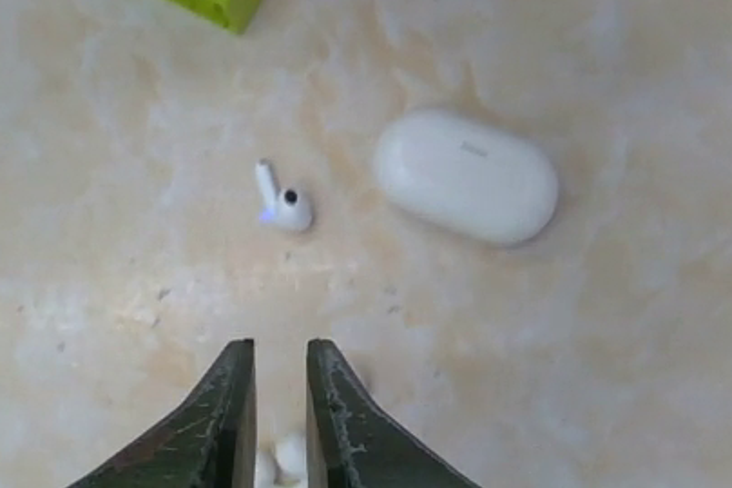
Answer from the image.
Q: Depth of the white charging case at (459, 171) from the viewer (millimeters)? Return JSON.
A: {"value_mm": 275}
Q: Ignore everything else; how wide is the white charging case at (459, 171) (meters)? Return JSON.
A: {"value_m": 0.038}
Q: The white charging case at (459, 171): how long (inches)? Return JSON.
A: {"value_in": 2.6}
